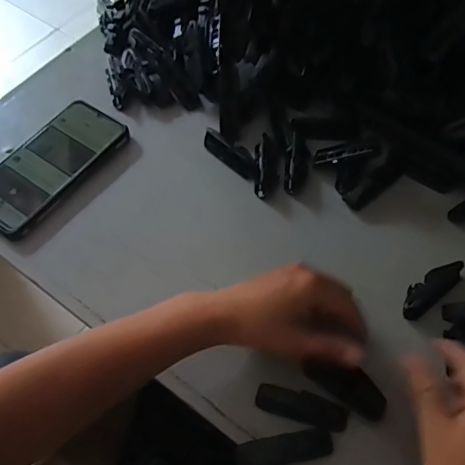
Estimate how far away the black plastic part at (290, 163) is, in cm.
46.3
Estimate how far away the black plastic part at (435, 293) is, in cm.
40.2
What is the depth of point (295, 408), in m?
0.355
